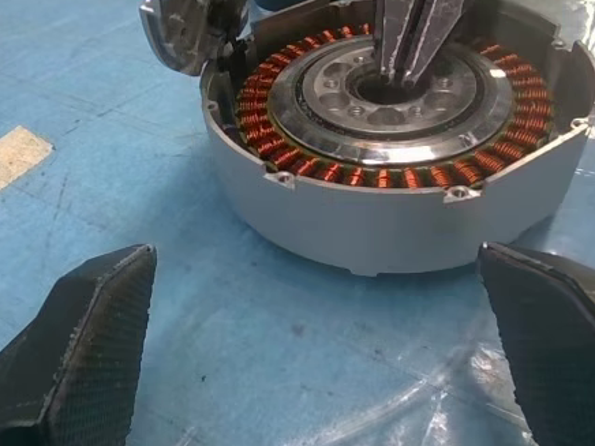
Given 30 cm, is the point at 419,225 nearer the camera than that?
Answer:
Yes
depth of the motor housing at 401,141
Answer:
The camera is 12.4 cm from the motor housing at 401,141.
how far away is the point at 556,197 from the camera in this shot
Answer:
Depth: 12.8 cm.
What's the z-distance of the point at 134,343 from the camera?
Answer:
9.6 cm from the camera.
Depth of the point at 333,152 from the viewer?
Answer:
12.3 cm from the camera.
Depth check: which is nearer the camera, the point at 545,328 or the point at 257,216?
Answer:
The point at 545,328 is nearer.
